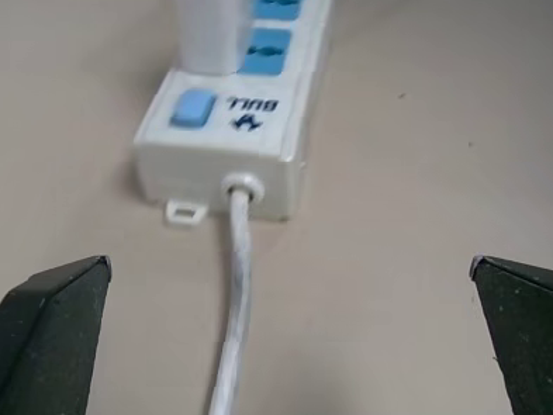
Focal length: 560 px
Relative to the camera, the spot at pixel (379,405) sits at a depth of 156 mm.
Relative to the camera, the spot at pixel (524,275) sits at a depth of 91 mm.
Relative to the camera, the spot at pixel (477,187) sits at a depth of 212 mm.
Relative to the camera, the spot at pixel (106,145) sits at a depth of 228 mm.
Relative to the camera, the spot at pixel (384,156) sits at a depth of 223 mm.
Relative to the camera, the spot at pixel (185,339) sits at a depth of 168 mm.
